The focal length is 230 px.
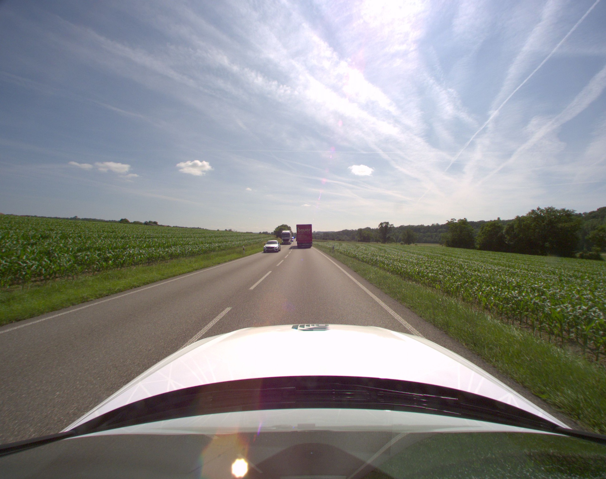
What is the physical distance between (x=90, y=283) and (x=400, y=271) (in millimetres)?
13666

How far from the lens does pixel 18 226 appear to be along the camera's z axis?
68.4ft

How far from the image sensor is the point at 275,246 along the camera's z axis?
91.2ft

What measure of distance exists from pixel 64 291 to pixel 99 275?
2.12m

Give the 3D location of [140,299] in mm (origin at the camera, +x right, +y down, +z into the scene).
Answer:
(-4438, 1613, 6021)

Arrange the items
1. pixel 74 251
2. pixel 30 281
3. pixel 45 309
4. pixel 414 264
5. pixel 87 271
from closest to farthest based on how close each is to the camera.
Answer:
pixel 45 309
pixel 30 281
pixel 87 271
pixel 74 251
pixel 414 264

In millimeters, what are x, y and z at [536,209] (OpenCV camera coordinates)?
(77779, -9681, 76900)

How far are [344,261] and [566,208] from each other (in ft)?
326

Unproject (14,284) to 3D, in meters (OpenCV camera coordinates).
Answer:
(-10.00, 1.56, 7.74)

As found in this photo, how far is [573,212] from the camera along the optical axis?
235 ft

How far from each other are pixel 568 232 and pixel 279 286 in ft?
314

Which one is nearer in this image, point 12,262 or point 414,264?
point 12,262

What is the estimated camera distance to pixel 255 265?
1364cm

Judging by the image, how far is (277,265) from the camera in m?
13.6

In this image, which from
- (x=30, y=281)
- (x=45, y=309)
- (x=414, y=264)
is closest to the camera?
(x=45, y=309)

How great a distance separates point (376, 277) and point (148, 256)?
42.8 feet

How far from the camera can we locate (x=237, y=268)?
12.3 meters

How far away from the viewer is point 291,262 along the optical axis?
1512 centimetres

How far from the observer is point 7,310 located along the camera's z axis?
4.63 meters

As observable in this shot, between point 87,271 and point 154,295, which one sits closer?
point 154,295

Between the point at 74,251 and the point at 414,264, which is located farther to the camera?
the point at 414,264

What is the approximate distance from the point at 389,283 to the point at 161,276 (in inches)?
354

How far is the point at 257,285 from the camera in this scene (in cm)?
751
